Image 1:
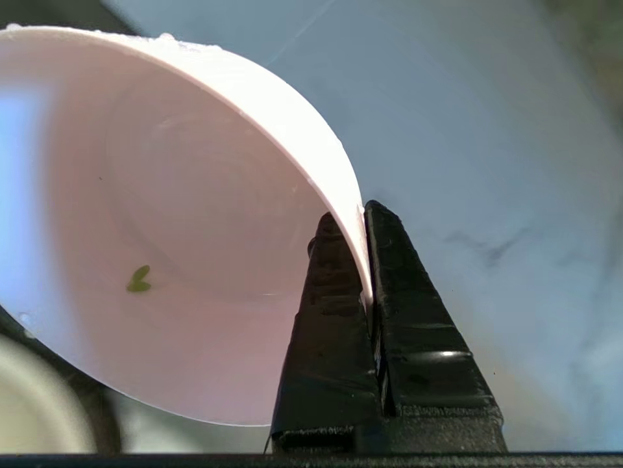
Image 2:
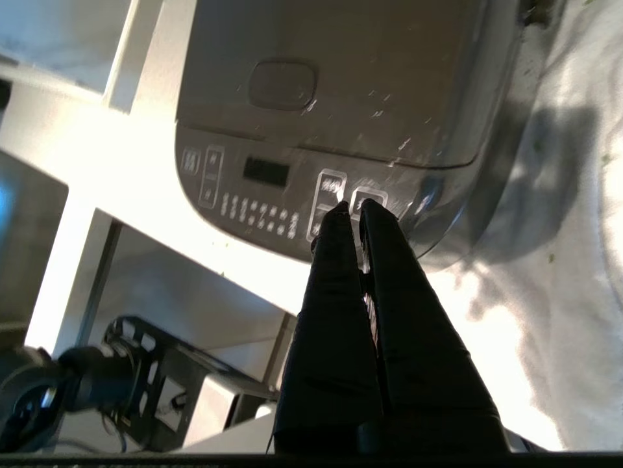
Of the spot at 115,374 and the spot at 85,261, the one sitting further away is the spot at 85,261.
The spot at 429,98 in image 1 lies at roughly 43.7 centimetres from the camera.
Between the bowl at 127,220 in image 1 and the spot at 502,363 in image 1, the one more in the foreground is the bowl at 127,220 in image 1.
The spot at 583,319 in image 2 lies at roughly 31.5 centimetres from the camera.
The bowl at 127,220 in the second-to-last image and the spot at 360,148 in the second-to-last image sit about 31.9 centimetres from each other.
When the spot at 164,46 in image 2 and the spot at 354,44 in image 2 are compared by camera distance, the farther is the spot at 164,46 in image 2.
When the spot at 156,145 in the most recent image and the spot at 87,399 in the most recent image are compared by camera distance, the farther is the spot at 156,145 in the most recent image.
